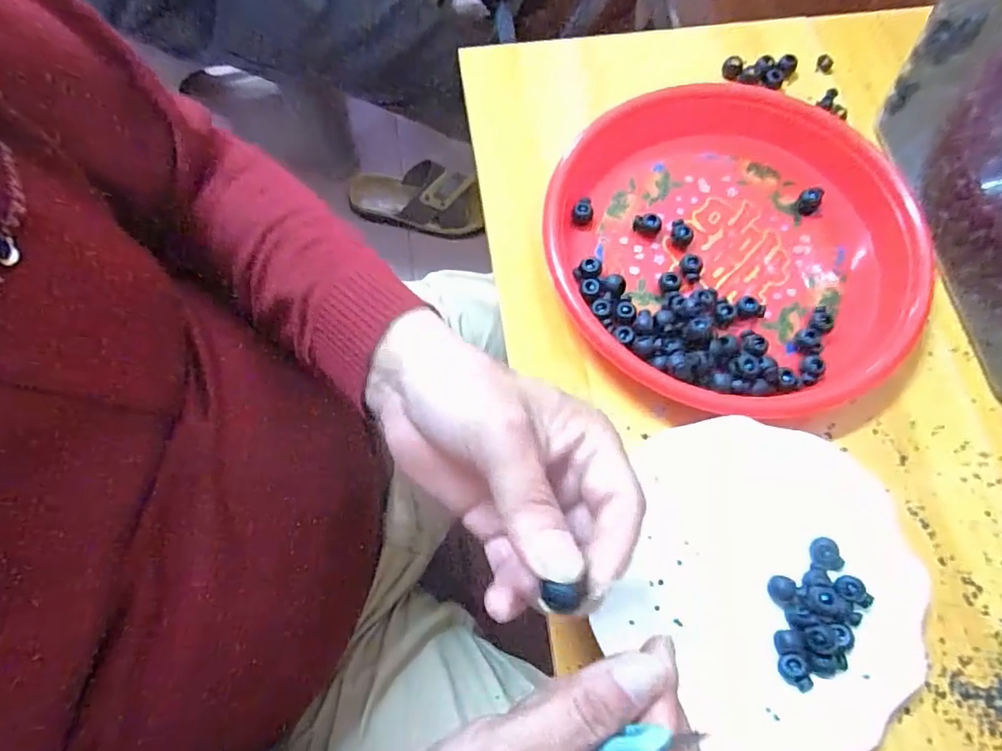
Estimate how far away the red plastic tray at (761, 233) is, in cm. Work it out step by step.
Endpoints: (543, 248), (934, 248)
True size ≈ 27.1 cm
Size in the image = 934 - 543 = 391 px
Focal length ≈ 550 px
Depth = focal length * true size / size in the image = 550 * 27.1 / 391 = 38.1 cm
